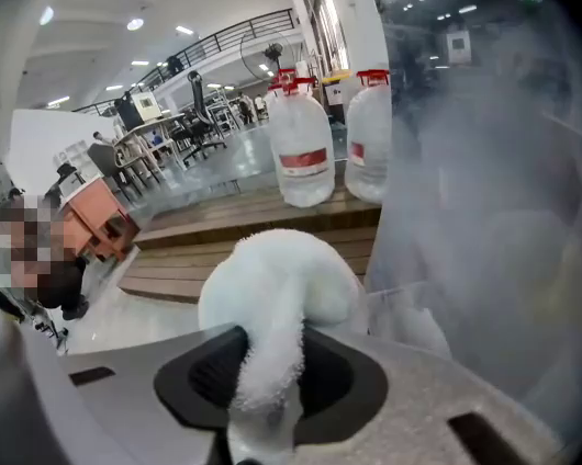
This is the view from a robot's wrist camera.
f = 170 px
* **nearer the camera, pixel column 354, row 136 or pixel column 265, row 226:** Pixel column 354, row 136
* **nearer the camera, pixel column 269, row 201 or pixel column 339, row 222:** Pixel column 339, row 222
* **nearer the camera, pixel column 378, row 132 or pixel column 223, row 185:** Pixel column 378, row 132
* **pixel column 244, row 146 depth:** 1908 mm
